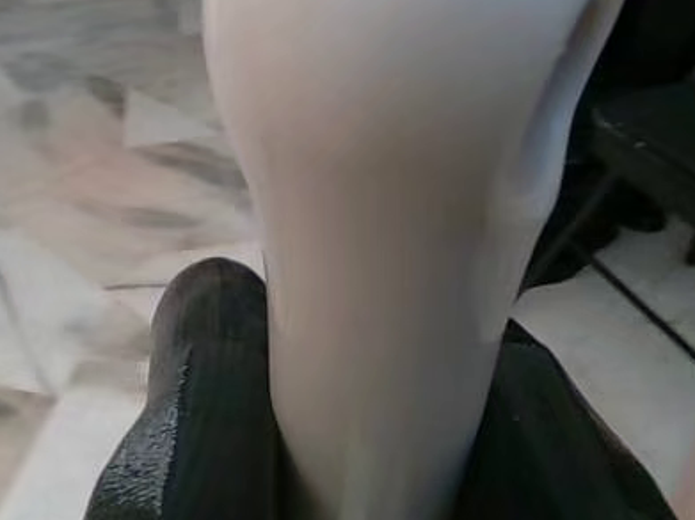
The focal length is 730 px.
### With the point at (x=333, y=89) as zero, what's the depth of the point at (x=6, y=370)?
My estimate is 97.6 centimetres.

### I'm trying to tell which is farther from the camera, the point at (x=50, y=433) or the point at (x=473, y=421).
The point at (x=50, y=433), it's more distant.

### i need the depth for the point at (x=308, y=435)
That's 6.5 centimetres.

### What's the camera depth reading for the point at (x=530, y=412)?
6.9 centimetres or so.

